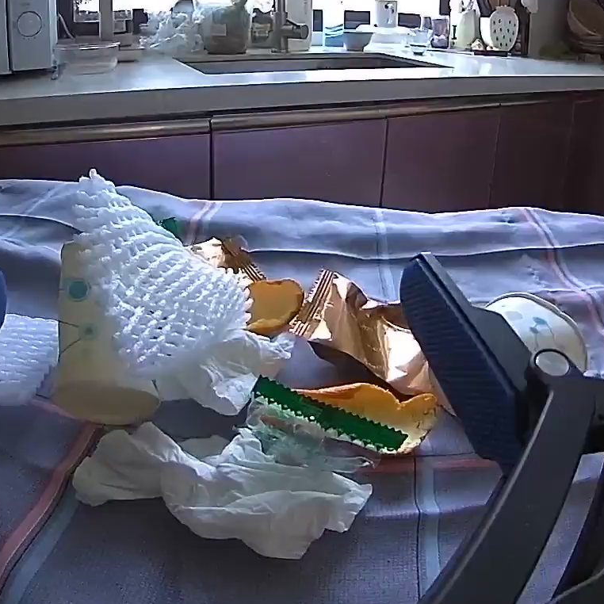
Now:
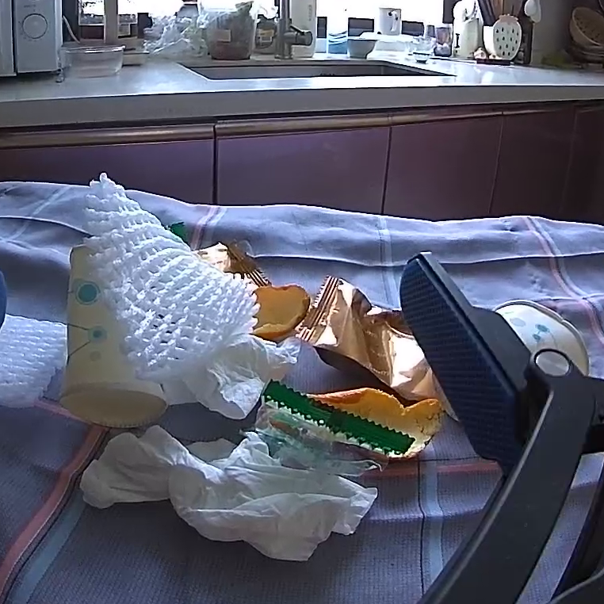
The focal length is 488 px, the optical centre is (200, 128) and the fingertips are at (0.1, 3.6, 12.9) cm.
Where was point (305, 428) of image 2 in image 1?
[298, 424]
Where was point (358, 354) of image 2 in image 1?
[353, 349]
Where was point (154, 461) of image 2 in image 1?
[146, 459]
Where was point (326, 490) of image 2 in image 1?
[320, 487]
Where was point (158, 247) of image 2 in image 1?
[148, 243]
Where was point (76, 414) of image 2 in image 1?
[69, 411]
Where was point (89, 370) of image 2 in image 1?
[81, 367]
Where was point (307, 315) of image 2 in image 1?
[302, 310]
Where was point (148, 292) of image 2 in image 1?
[137, 289]
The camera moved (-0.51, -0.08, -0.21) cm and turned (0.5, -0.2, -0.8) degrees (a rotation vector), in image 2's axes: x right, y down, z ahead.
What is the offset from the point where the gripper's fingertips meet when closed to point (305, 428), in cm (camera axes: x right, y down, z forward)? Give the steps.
Same point in image 1: (298, 424)
Lens distortion: too large to triangulate
Depth by eye: about 16.1 cm
Right of the camera: about 4.1 cm
Down from the camera: about 11.7 cm
Offset = (right, down, depth) - fingertips = (4.1, 11.7, 16.1) - (0.1, 3.6, 12.9) = (4.0, 8.1, 3.2) cm
Between the fingers? no
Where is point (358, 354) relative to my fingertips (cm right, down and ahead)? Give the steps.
Same point in image 1: (353, 349)
Lens distortion: too large to triangulate
Depth by eye: about 25.5 cm
Right of the camera: about 9.3 cm
Down from the camera: about 13.3 cm
Offset = (right, down, depth) - fingertips = (9.3, 13.3, 25.5) - (0.1, 3.6, 12.9) = (9.2, 9.7, 12.6) cm
Between the fingers? no
